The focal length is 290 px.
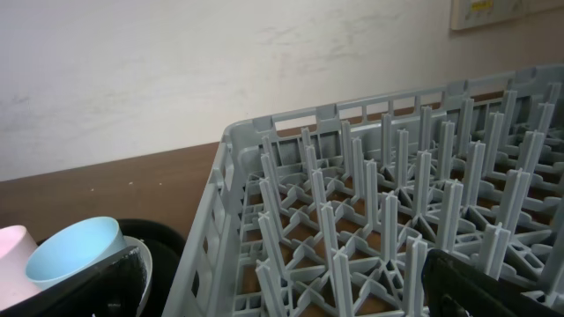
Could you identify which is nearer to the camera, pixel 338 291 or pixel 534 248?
pixel 338 291

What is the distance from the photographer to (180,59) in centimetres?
56.0

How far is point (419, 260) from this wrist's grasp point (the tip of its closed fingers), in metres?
0.152

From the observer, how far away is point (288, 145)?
44.8 cm

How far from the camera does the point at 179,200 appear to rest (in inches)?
18.23

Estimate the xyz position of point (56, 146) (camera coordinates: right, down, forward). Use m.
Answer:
(-0.504, -0.025, 0.640)

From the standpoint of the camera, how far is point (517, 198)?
0.248m

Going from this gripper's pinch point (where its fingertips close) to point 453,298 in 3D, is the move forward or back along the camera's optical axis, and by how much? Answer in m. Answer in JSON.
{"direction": "back", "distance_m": 0.019}

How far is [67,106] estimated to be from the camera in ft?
1.962

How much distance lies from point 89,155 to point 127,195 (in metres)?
0.233

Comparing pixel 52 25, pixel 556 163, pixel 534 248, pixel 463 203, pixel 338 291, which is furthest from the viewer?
pixel 52 25

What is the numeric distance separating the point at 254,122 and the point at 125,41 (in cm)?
33.0

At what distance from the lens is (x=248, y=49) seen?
55.6 cm

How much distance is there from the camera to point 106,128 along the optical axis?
2.043ft

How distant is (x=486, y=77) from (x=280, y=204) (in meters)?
0.350

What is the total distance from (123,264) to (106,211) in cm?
46.2

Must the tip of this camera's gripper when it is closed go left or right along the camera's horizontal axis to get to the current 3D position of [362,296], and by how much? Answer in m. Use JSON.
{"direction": "right", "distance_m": 0.070}

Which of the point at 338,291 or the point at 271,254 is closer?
the point at 338,291

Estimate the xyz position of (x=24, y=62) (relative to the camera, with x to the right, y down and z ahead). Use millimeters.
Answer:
(-502, -188, 557)

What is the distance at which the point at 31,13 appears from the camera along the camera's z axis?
0.519 m

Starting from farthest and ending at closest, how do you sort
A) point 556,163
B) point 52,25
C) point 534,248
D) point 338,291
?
point 52,25 > point 556,163 > point 534,248 > point 338,291

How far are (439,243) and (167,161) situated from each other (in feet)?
1.692

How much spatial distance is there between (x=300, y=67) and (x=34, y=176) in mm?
667

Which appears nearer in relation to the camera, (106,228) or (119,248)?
(119,248)

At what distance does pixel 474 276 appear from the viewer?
0.230ft

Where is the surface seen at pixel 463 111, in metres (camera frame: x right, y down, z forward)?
(0.250, -0.063, 0.387)

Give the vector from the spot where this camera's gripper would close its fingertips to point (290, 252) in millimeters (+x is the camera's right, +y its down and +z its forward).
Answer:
(12, 67, 214)
